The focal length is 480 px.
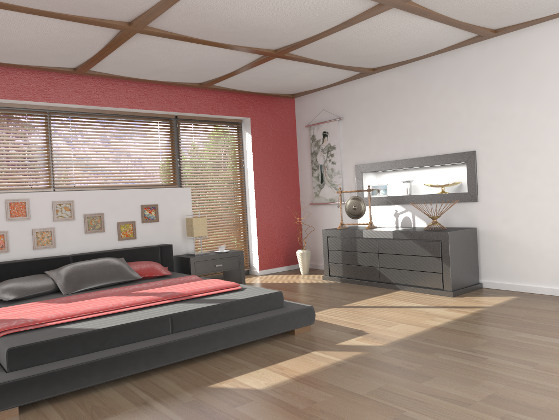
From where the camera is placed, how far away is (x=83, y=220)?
4.97 metres

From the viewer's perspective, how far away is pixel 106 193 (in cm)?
512

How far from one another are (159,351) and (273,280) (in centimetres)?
323

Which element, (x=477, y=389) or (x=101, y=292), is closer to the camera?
(x=477, y=389)

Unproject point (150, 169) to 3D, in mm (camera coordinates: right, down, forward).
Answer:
(-1529, -482, 5733)

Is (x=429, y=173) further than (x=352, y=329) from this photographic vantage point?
Yes

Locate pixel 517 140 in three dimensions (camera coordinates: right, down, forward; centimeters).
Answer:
(222, -65, 451)

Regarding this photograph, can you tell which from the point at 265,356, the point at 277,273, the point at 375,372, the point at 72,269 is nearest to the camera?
the point at 375,372

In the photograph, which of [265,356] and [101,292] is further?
[101,292]

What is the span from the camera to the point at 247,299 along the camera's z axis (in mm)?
3444

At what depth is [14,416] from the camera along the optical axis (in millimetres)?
2396

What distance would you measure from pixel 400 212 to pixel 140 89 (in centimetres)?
328

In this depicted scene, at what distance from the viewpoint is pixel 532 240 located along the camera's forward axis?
176 inches

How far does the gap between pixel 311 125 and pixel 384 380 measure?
14.9ft

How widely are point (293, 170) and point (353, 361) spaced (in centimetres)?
424

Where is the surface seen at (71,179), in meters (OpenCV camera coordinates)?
(-2.22, -0.33, 5.18)

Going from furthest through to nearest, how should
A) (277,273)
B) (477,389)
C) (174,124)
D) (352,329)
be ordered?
1. (277,273)
2. (174,124)
3. (352,329)
4. (477,389)

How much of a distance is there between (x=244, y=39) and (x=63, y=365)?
2810 millimetres

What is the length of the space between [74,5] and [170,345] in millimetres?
2276

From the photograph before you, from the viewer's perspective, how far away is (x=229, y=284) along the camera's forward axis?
3.80m

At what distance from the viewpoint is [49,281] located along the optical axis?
4122 mm

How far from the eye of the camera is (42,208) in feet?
15.5

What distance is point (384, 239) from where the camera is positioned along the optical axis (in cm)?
510
